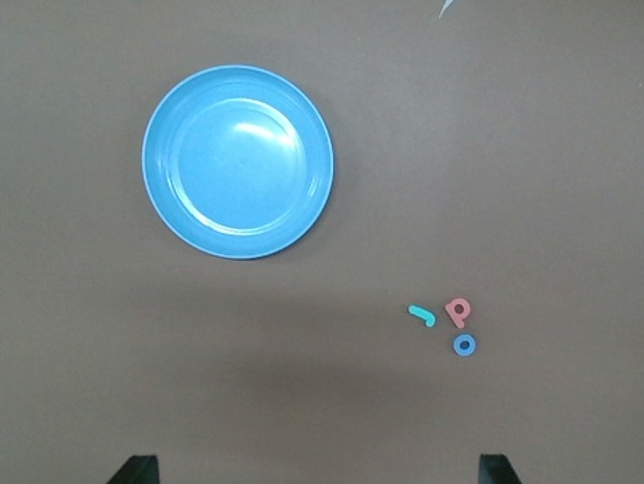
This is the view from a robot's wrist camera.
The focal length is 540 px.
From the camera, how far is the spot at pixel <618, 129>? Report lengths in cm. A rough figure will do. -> around 58 centimeters
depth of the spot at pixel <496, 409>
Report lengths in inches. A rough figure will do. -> around 24 inches
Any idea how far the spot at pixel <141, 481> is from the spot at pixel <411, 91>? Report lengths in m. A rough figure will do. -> around 0.52 meters
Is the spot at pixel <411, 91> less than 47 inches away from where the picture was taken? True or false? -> true
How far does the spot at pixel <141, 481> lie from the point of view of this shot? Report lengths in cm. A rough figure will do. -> around 14 centimeters
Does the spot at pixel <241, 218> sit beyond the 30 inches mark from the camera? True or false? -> false
